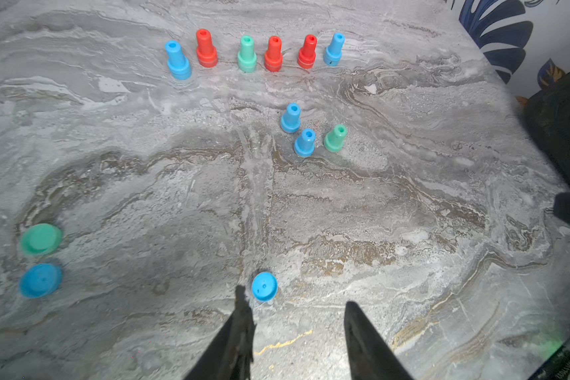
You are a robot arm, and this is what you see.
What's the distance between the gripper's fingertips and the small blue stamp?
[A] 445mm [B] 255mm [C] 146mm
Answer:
C
